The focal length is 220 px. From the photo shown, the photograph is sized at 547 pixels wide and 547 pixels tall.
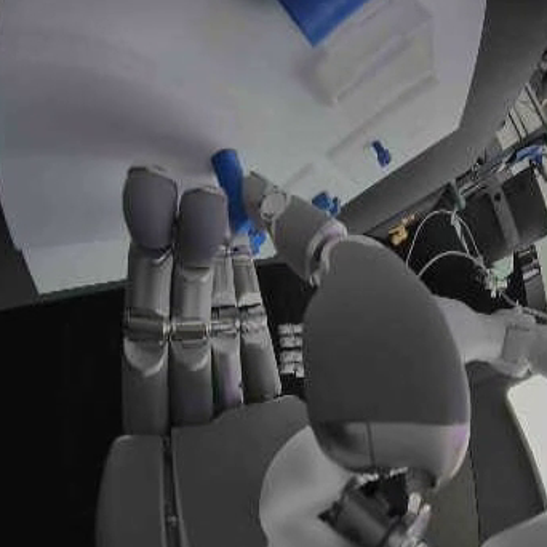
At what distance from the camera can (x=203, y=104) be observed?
0.094m

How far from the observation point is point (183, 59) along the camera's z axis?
0.069m

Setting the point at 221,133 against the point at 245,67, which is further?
the point at 221,133

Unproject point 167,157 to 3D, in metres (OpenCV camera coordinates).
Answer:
(-0.063, -0.055, 0.112)

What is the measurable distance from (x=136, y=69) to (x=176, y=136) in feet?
0.136

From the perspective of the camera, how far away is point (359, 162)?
0.679 feet

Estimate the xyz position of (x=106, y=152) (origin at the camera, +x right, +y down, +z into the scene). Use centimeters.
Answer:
(-8.7, -5.0, 8.6)

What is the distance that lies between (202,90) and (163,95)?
0.018 meters

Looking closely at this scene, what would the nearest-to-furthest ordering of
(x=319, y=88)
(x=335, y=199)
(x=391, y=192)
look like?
(x=319, y=88) < (x=335, y=199) < (x=391, y=192)

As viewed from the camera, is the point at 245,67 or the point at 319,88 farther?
the point at 319,88

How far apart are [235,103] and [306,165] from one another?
3.90 inches

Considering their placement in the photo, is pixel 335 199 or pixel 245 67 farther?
pixel 335 199

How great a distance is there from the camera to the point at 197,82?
8.1 centimetres

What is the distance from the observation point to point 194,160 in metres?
0.125

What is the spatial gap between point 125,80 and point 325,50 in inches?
3.78

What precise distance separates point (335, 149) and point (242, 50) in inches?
4.85

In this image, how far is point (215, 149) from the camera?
0.411 feet

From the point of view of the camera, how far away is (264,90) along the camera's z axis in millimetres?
101

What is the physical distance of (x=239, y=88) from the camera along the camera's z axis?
0.094 meters

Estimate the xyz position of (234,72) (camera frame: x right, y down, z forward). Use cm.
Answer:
(-1.9, -7.7, 8.5)

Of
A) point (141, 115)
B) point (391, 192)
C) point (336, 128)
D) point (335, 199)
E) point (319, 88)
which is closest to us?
point (141, 115)

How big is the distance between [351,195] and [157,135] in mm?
278

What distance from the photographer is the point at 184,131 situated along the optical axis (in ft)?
0.337
